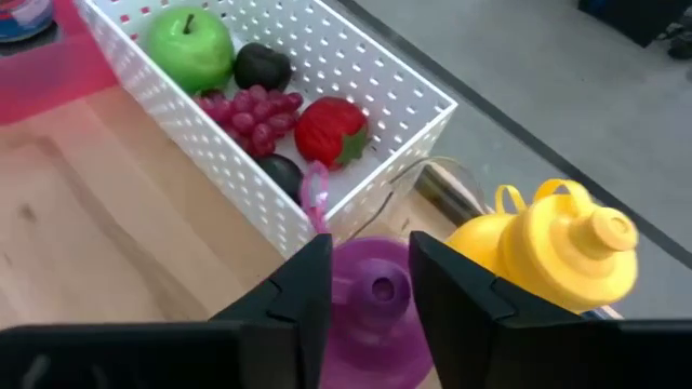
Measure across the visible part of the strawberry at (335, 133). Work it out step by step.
Actual span ≈ 6.4 cm
Opposite edges: (298, 119), (364, 144)
Span in the image = √((364 - 298)² + (144 - 119)²) = 71 px
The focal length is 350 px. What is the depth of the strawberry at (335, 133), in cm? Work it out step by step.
Depth = focal length × actual span / span in the image = 350 × 6.4 / 71 = 31.5 cm
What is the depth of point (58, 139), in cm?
33.2
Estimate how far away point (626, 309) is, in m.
1.225
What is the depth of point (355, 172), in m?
0.342
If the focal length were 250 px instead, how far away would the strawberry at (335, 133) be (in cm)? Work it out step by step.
Depth = focal length × actual span / span in the image = 250 × 6.4 / 71 = 22.5 cm
